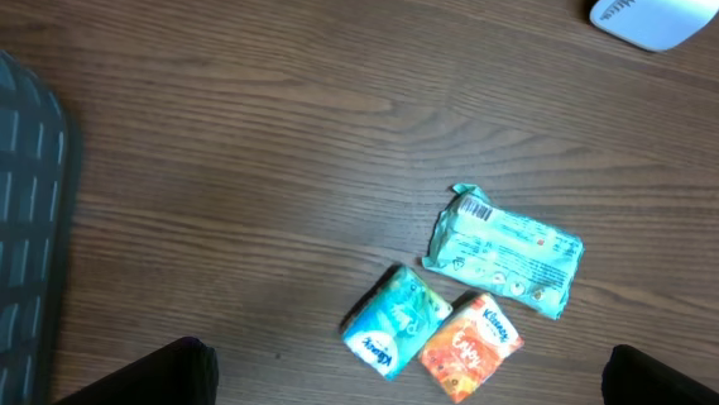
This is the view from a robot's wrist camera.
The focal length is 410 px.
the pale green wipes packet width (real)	65 millimeters
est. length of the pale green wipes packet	119 millimeters
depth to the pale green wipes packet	330 millimeters
